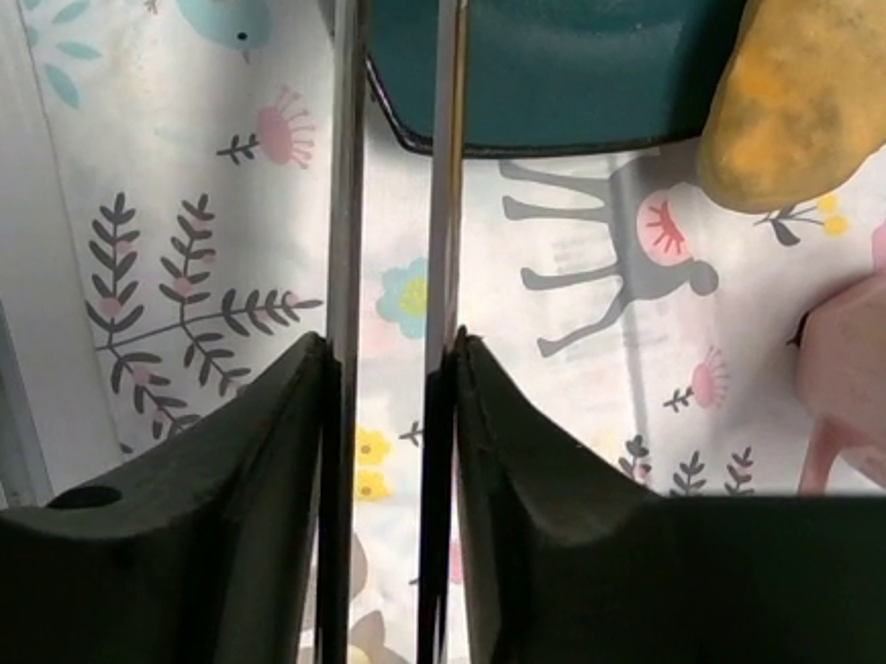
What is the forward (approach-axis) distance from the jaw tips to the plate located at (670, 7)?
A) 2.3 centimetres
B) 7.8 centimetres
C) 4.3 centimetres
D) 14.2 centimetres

D

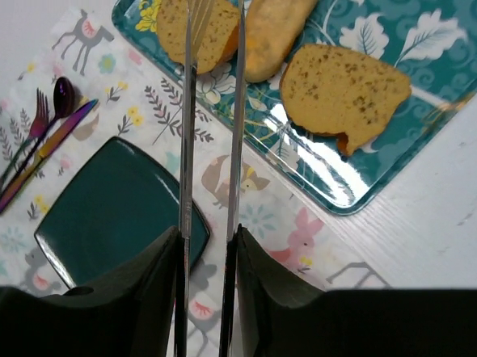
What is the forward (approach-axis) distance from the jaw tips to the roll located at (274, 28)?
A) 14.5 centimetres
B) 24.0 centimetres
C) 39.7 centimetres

B

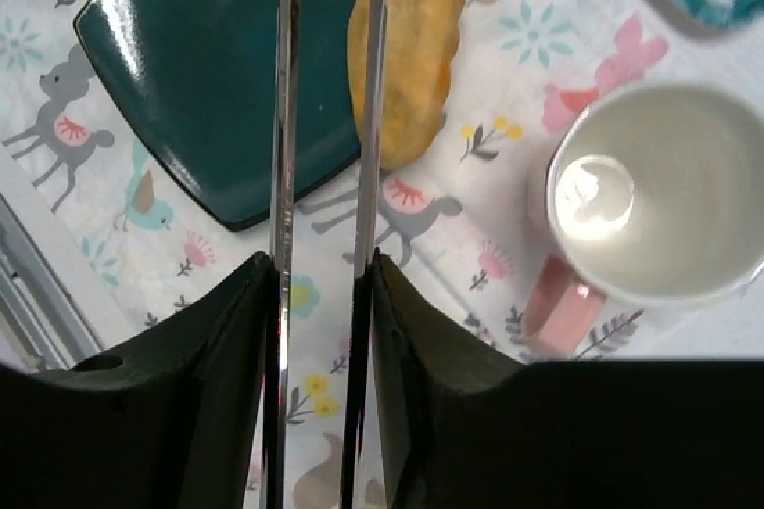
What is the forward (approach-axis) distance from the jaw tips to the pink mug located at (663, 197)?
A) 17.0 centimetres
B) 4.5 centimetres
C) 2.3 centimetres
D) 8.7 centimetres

D

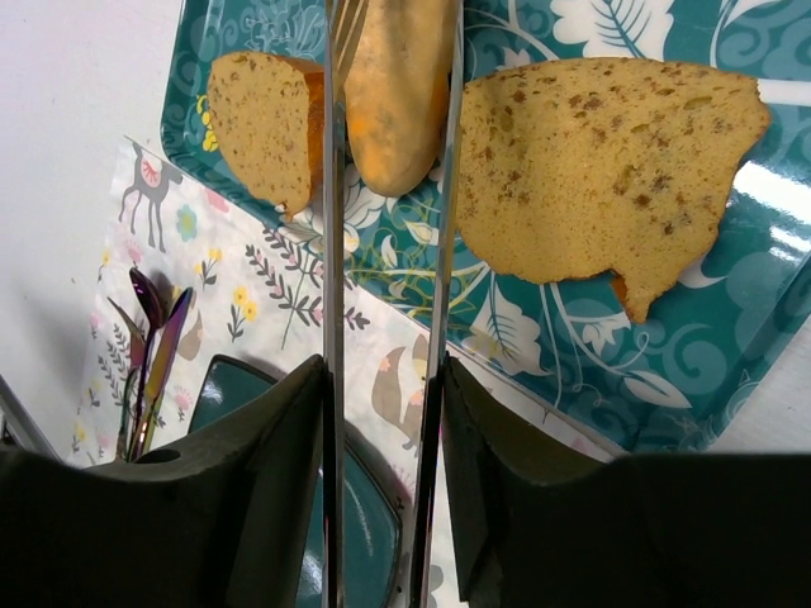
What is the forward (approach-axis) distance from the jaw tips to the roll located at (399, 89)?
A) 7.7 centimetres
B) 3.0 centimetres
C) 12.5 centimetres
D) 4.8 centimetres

C

